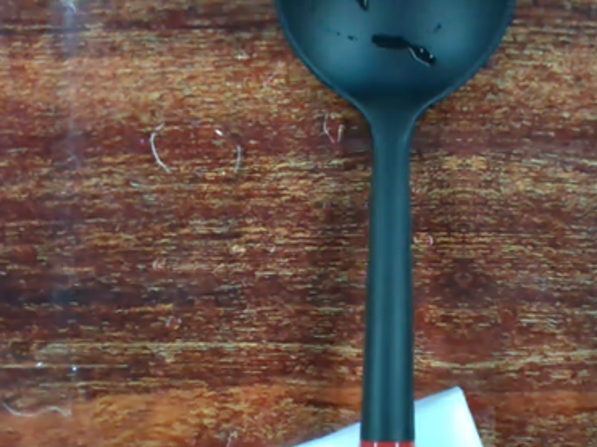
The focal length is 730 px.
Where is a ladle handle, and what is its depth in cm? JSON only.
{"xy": [388, 392], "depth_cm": 28.1}
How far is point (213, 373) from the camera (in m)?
0.328
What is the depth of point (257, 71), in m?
0.331
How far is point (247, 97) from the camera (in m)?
0.331
